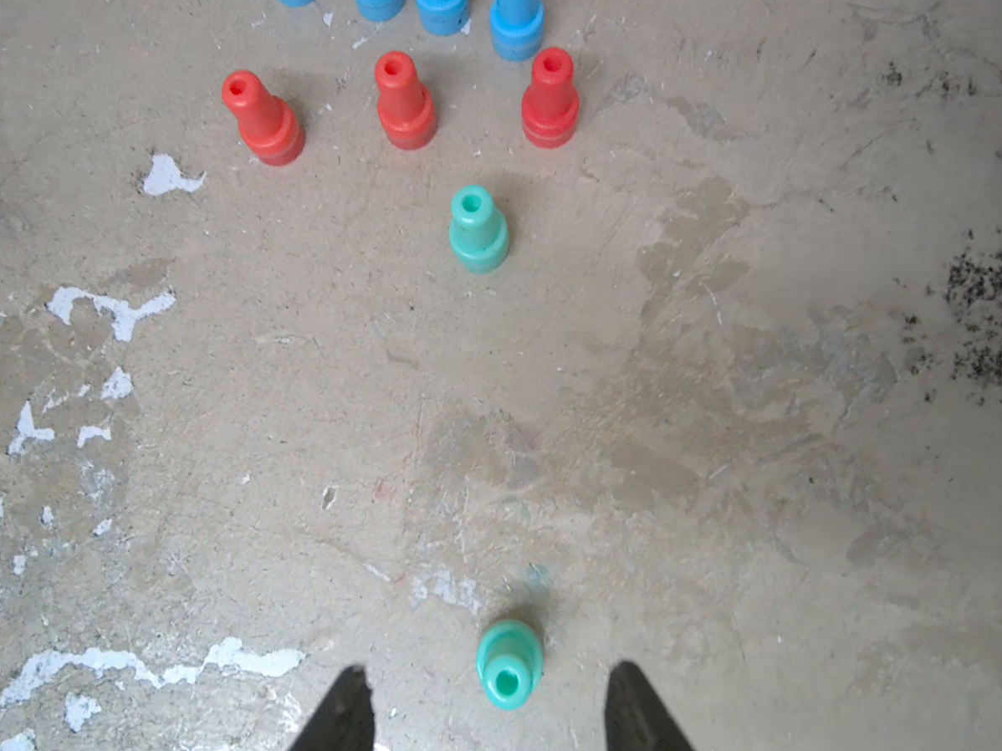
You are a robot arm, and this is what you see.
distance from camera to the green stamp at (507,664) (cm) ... 20
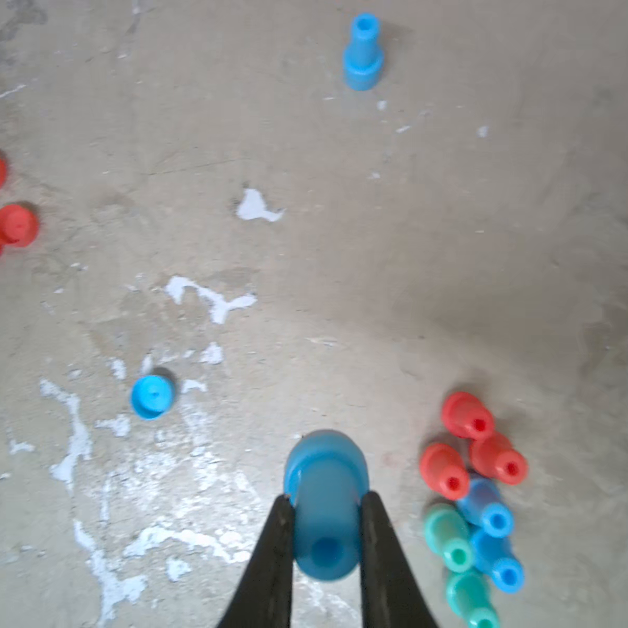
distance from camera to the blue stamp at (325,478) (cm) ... 9
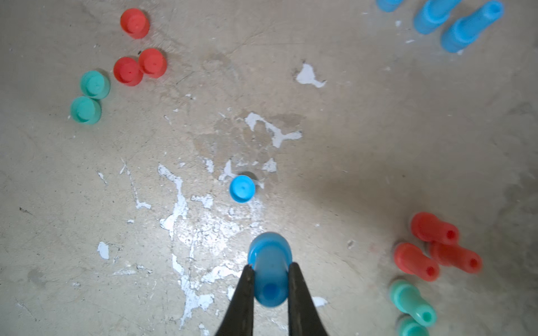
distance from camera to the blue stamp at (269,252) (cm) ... 10
